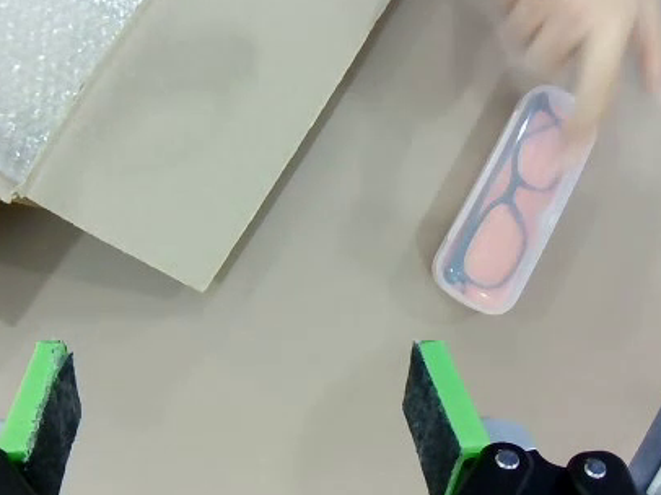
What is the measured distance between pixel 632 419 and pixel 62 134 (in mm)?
435

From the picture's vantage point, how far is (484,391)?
0.39 m

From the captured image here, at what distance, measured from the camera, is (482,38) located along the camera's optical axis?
39.5 cm

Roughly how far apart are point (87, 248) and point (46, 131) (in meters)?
0.08

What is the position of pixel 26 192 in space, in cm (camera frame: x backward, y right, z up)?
(-26.5, -15.0, 2.6)

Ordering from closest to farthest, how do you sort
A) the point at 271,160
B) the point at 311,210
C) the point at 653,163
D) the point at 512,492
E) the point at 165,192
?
the point at 512,492
the point at 165,192
the point at 271,160
the point at 311,210
the point at 653,163

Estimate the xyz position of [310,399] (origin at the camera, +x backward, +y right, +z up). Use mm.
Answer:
(-377, -12, -99)

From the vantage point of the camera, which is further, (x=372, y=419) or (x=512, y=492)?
(x=372, y=419)

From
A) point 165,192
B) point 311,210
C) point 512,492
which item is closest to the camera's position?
point 512,492

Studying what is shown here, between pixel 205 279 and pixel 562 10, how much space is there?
0.845ft

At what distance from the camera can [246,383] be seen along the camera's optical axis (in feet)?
1.22

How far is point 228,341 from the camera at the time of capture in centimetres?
37.1

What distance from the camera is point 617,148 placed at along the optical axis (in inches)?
16.00

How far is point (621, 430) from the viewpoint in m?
0.40

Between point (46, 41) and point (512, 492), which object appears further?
point (46, 41)

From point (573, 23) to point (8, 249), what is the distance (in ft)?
1.24

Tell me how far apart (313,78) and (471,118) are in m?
0.12

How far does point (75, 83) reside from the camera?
1.165 ft

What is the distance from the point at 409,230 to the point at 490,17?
0.17 m

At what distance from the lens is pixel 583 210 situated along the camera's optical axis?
0.40 metres

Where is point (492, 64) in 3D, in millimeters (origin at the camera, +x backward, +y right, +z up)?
(-395, 117, 128)

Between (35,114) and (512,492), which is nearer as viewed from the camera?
(512,492)

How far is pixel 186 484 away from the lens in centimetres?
36.8
